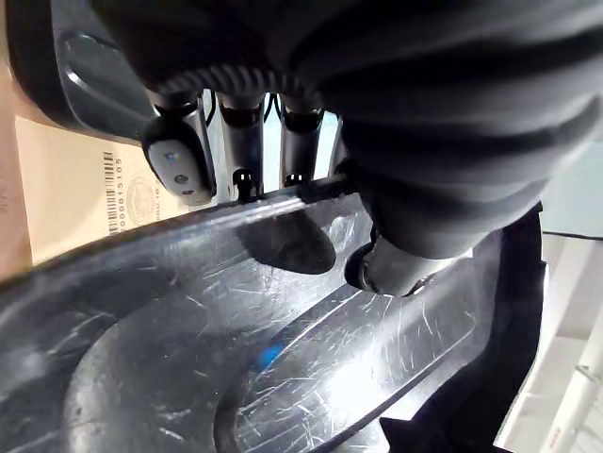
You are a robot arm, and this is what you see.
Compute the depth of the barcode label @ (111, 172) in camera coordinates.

12.8 inches

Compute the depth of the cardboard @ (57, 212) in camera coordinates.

10.4 inches

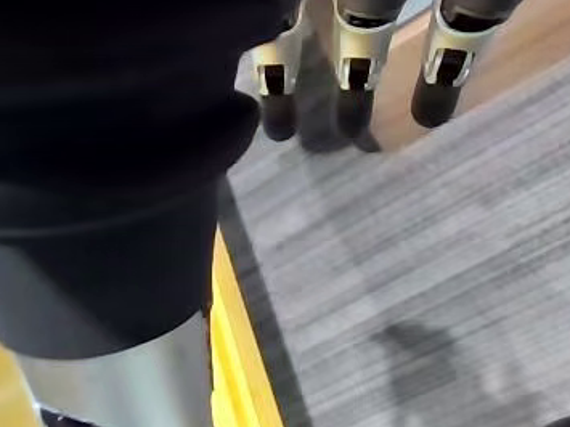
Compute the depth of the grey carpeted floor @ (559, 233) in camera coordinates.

22.0 inches

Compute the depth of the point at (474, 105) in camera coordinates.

25.3 inches

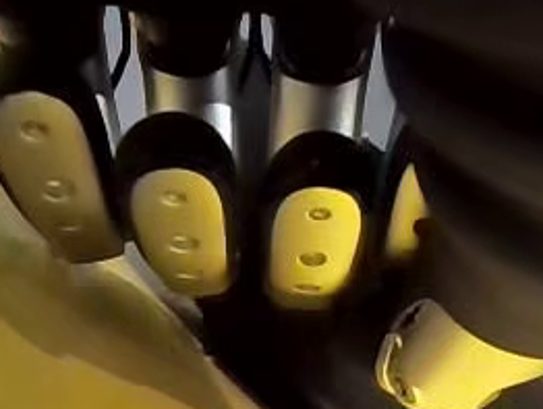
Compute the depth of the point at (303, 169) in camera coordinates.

3.6 inches

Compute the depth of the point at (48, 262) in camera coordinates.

4.7 inches

